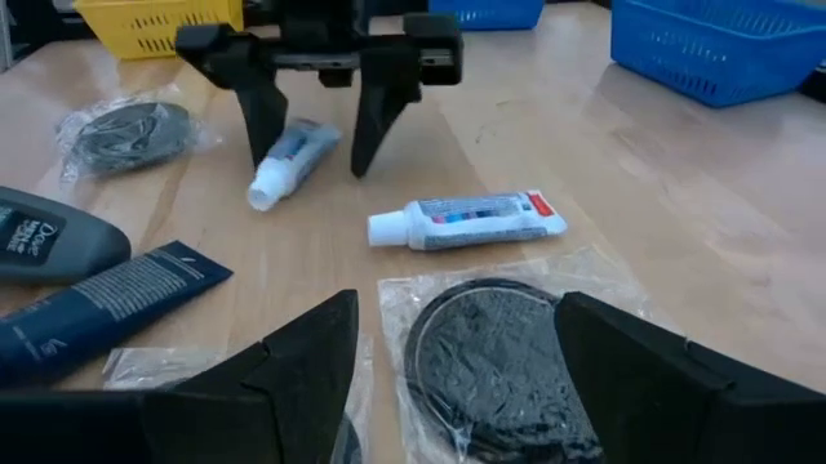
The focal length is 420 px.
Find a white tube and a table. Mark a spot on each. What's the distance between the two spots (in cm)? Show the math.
White tube: at (289, 157), depth ~ 25.2 cm
Table: at (620, 205), depth ~ 24.3 cm
Offset across the image ~ 19.6 cm
Depth offset = 25.2 - 24.3 = 0.9 cm
Total distance = sqrt(offset across the image**2 + depth offset**2) = sqrt(19.6**2 + 0.9**2) = 19.6 cm
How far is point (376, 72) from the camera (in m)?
0.233
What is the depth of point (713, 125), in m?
0.316
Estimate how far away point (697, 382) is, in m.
0.061
